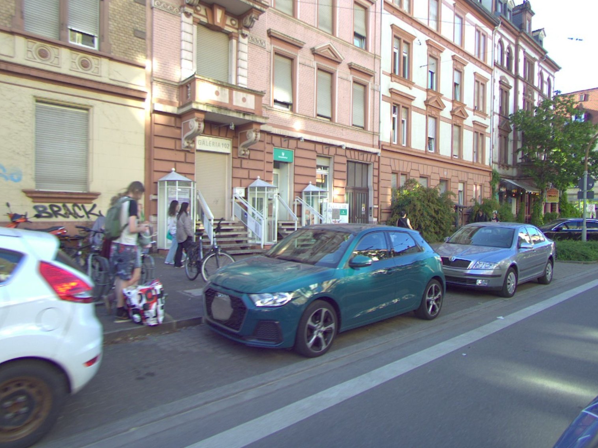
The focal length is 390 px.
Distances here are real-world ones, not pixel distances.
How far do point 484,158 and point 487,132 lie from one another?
184 centimetres

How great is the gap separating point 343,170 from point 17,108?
41.1 feet

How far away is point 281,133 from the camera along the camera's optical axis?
15.5 m

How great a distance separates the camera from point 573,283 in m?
9.96

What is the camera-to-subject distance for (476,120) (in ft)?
90.2

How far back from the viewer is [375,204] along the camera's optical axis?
19.8 meters

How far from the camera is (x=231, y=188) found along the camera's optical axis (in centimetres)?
1381

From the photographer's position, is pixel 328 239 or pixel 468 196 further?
pixel 468 196

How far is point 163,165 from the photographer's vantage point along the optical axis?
1195cm

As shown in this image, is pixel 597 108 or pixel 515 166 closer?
pixel 515 166

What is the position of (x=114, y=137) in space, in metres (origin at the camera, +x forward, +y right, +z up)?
(10.98, -5.31, 2.39)

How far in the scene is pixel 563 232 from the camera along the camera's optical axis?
724 inches

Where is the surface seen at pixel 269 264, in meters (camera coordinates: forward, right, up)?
(4.86, -0.36, -0.48)

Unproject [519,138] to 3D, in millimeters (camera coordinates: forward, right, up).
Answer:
(32580, 17764, 6695)

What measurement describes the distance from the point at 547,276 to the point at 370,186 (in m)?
10.7

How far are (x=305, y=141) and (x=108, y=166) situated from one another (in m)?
8.06

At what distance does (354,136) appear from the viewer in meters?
18.7

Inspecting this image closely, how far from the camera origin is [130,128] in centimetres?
1130

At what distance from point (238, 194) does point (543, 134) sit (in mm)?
28432

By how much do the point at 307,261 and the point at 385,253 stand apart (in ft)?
4.00

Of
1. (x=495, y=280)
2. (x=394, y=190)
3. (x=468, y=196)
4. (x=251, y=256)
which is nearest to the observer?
(x=251, y=256)

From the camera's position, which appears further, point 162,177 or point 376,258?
point 162,177

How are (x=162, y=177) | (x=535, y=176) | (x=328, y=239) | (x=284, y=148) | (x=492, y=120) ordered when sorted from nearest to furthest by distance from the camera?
(x=328, y=239)
(x=162, y=177)
(x=284, y=148)
(x=492, y=120)
(x=535, y=176)
